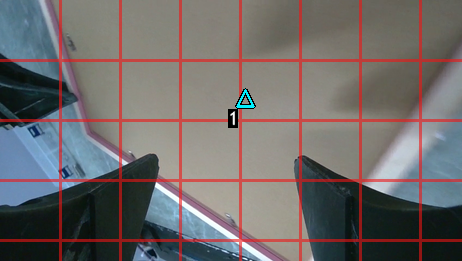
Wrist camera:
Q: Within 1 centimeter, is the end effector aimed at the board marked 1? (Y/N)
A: N
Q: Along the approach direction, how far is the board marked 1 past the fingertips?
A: 8.2 centimeters
